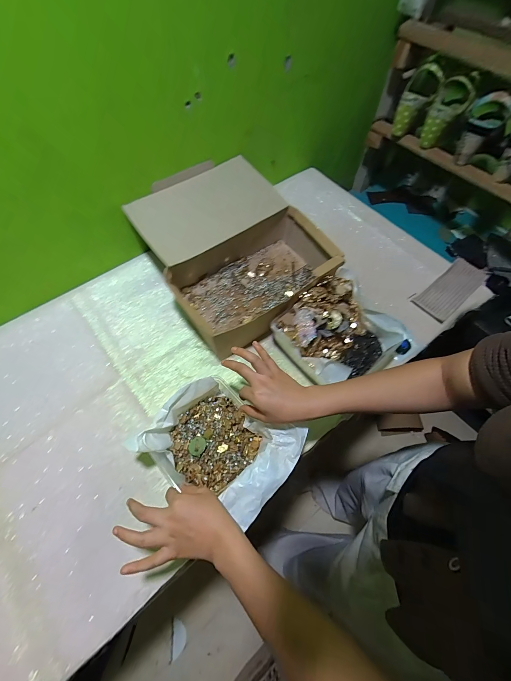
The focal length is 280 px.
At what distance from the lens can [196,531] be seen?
1.137 feet

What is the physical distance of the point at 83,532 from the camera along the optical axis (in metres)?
0.452

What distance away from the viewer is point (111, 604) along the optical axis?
0.408m

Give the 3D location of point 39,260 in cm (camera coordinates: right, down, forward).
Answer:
(-44.4, -16.5, 57.9)

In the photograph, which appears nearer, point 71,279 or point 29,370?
point 29,370

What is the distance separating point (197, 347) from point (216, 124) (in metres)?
0.829

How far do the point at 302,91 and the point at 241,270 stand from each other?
0.546 meters

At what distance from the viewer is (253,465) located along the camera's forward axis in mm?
425

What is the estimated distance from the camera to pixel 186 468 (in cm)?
45.4

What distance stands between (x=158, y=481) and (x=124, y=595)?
153 millimetres

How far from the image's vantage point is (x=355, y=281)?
1.878 ft

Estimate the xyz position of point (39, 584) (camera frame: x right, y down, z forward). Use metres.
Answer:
(-0.319, 0.359, 0.415)

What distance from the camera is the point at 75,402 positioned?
1.756 feet

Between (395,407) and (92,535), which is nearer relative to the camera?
(395,407)

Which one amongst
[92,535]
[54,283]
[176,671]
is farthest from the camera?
[176,671]

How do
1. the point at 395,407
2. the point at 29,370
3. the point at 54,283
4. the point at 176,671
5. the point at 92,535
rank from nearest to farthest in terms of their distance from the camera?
1. the point at 395,407
2. the point at 92,535
3. the point at 29,370
4. the point at 54,283
5. the point at 176,671

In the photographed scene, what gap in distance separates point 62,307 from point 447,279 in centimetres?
87.8

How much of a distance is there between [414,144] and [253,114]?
1.681 feet

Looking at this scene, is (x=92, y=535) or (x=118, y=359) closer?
(x=92, y=535)

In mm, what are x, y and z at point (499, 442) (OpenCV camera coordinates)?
(196, 82, 226)

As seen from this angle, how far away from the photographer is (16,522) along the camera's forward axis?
0.448 metres

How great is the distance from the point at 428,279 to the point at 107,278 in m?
0.766

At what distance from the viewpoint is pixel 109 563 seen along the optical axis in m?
0.434
